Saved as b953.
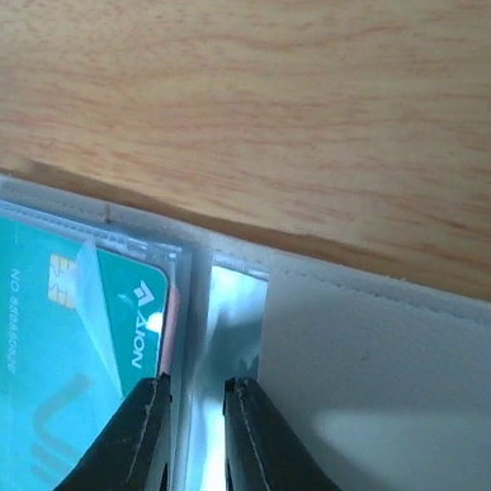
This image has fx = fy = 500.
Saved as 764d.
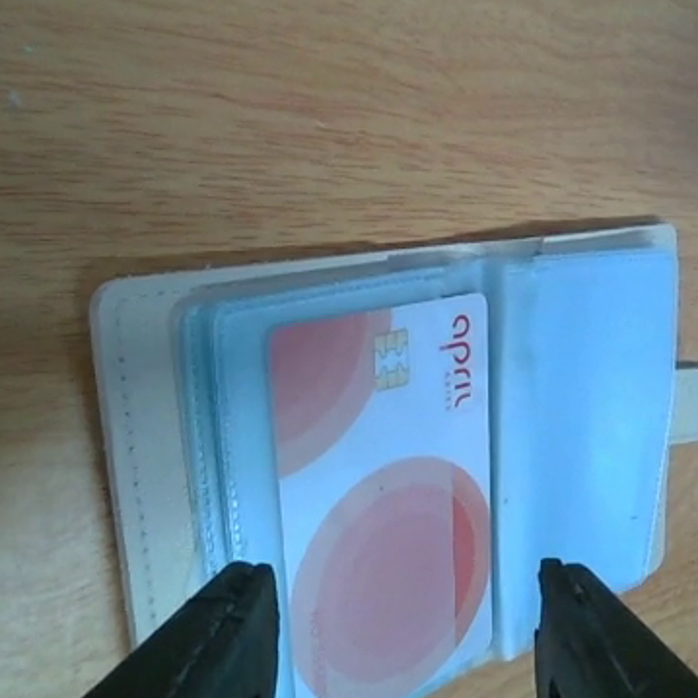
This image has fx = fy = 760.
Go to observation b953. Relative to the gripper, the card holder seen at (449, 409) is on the right.
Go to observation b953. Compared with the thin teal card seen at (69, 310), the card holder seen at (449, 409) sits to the right in the photo.
